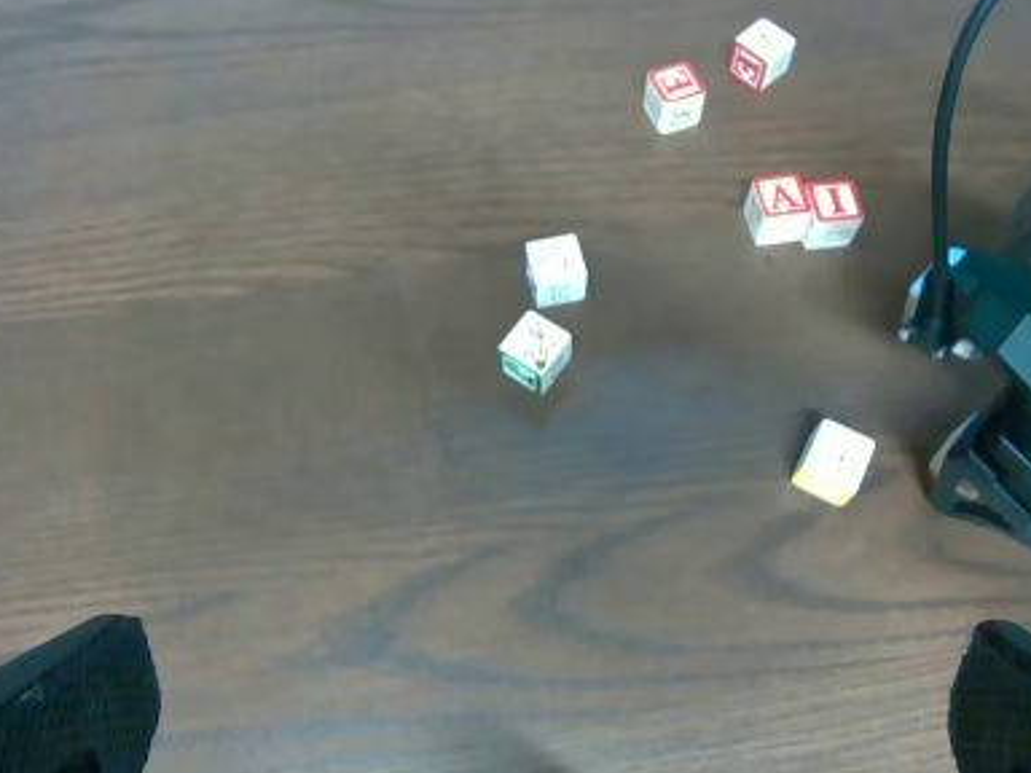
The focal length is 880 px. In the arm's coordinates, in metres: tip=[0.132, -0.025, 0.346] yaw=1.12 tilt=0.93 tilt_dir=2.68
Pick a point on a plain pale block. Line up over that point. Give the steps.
Plain pale block: at (841, 449)
Going straight down, the gripper lands at: (525, 767)
Gap right in the image ≈ 0.161 m
Gap up in the image ≈ 0.152 m
Image right, in the arm's axes = (cos(yaw), sin(yaw)) = (cos(1.12), sin(1.12)) = (0.436, 0.900)
Image up, in the arm's axes = (-sin(yaw), cos(yaw)) = (-0.900, 0.436)
Move = gap right × image right + gap up × image up = 0.161 × (0.436, 0.900) + 0.152 × (-0.900, 0.436) = (-0.067, 0.211) m
New position = tip + move = (0.132, -0.025) + (-0.067, 0.211) = (0.065, 0.186) m
Distance to move = √((-0.067)² + 0.211²) = 0.221 m
Lined up before the move (within 0.02 m)? 0.221 ≥ 0.02, so no
